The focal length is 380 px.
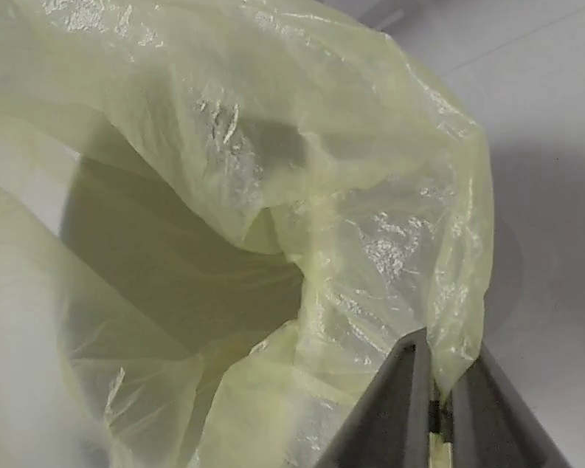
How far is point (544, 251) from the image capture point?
0.272 m

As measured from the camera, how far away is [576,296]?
252 mm

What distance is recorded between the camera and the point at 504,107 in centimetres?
30.1

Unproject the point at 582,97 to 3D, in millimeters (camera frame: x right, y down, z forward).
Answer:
(250, -113, 253)

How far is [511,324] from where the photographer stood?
0.286 metres

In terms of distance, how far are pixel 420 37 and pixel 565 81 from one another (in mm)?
172

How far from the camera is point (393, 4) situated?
398 millimetres

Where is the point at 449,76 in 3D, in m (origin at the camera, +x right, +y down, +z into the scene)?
(0.154, -0.158, 0.342)

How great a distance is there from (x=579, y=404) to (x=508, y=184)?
0.648 feet

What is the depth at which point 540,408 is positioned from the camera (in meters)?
0.264

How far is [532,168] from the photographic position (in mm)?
282

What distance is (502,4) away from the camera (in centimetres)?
30.8

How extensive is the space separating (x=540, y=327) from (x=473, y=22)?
31.2cm

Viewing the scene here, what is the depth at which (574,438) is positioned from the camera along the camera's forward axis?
0.244 meters

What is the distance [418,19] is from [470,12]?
0.207 feet

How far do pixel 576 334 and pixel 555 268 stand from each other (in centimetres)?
5.7

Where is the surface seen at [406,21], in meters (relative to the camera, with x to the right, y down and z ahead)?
(0.120, -0.243, 0.383)
